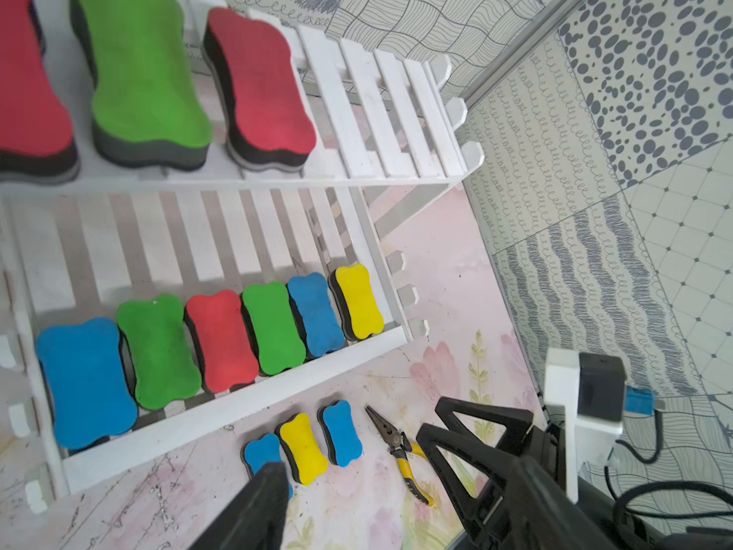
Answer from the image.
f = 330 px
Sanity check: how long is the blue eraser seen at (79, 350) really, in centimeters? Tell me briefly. About 6.7 centimetres, I think.
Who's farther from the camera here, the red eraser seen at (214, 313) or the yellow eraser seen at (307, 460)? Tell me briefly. Looks like the yellow eraser.
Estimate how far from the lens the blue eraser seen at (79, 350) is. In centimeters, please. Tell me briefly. 20.5 centimetres from the camera.
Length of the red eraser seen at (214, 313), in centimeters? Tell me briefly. close to 6.8 centimetres
